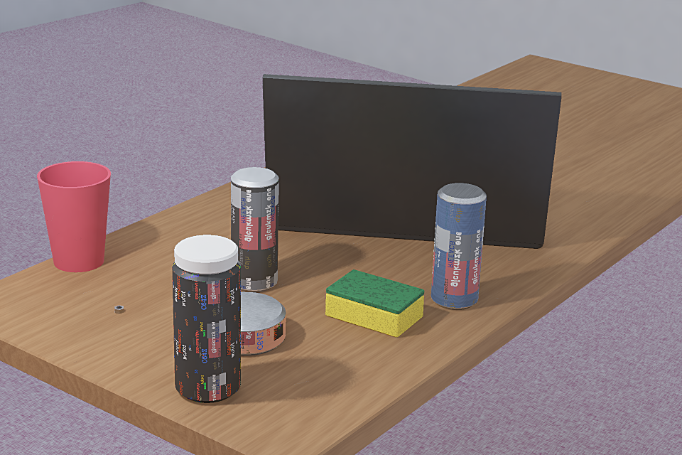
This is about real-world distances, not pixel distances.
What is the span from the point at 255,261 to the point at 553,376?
130.9cm

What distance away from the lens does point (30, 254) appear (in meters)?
3.098

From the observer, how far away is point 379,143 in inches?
61.47

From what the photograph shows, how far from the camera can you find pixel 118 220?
3.294m

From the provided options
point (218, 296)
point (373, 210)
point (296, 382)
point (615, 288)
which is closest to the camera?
point (218, 296)

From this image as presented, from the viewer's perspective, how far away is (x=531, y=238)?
63.73 inches

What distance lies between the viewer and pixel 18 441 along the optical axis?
238.1cm

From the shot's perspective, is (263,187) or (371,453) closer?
(263,187)

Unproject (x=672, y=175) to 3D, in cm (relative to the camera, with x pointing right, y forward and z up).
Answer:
(46.8, 186.9, 7.3)

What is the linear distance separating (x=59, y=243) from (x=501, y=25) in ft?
9.299

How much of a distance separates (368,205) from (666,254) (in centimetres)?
175.9

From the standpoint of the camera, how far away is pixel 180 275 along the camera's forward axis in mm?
1226

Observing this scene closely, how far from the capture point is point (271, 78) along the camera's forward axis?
1525mm

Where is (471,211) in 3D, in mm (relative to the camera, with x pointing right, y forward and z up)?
(140, 1421, 17)

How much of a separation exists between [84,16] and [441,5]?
1.507m

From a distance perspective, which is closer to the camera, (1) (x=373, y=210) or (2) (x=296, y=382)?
(2) (x=296, y=382)

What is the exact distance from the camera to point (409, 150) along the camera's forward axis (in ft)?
5.126
